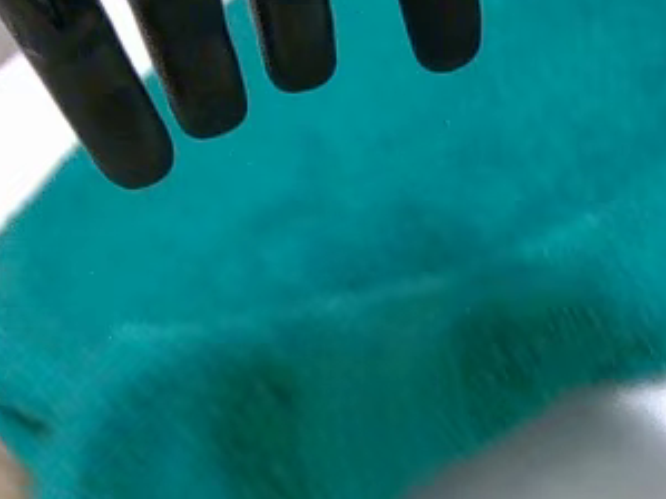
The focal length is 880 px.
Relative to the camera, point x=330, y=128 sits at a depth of 0.328 meters.
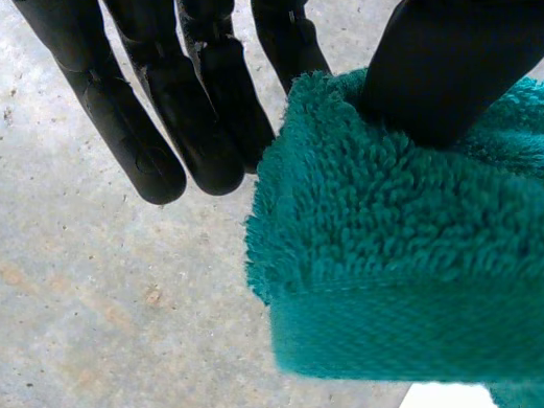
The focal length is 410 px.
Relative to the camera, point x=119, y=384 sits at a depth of 0.580 meters.
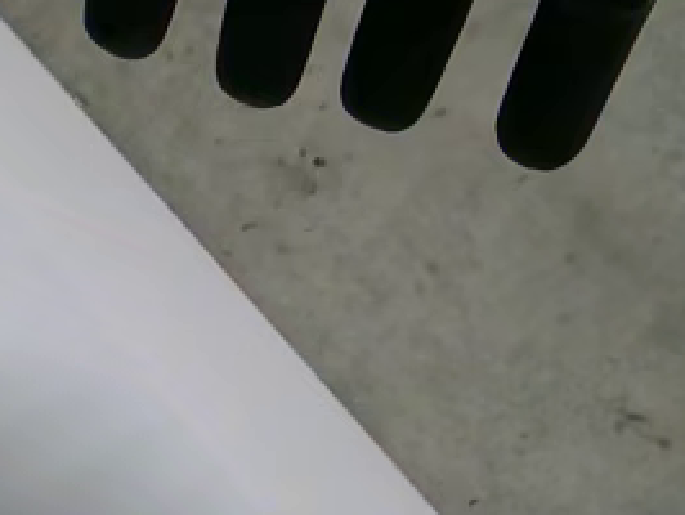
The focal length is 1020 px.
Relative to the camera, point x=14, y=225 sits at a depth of 0.396 meters.
